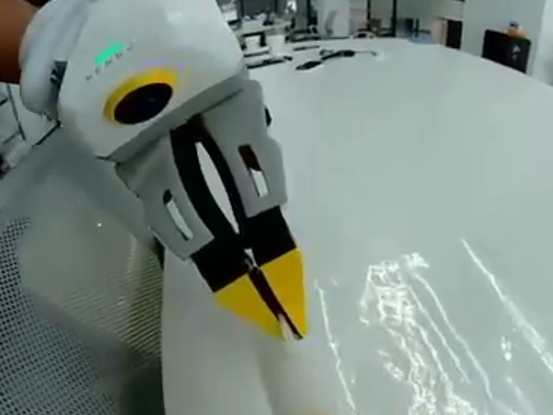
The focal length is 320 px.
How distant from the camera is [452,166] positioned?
343 millimetres

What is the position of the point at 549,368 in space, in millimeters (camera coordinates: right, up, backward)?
(175, -101, -130)

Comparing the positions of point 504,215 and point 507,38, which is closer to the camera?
point 504,215

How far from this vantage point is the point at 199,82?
104 mm

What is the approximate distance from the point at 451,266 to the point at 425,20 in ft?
19.92

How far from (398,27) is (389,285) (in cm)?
617.1

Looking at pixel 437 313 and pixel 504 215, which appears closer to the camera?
pixel 437 313

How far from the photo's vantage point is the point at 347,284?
0.23 meters

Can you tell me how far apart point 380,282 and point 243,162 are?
0.14 meters

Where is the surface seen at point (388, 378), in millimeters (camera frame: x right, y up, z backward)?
(63, -101, -160)

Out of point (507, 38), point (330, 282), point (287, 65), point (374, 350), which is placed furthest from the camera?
point (507, 38)

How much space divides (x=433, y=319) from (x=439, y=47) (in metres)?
1.62

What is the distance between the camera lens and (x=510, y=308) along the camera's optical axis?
177 millimetres

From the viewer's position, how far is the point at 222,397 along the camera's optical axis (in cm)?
16.9

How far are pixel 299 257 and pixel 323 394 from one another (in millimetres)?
85

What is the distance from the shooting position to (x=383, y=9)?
15.837ft

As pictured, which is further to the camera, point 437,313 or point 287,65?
point 287,65

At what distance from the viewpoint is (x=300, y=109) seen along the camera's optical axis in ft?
1.82

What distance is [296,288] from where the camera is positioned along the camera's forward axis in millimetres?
154

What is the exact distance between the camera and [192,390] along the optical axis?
176 millimetres

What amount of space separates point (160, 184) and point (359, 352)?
15.0 cm

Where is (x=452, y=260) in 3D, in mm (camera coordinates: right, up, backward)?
(141, -40, -225)

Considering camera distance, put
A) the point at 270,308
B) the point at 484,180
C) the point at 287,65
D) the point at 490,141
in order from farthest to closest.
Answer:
the point at 287,65 > the point at 490,141 > the point at 484,180 > the point at 270,308
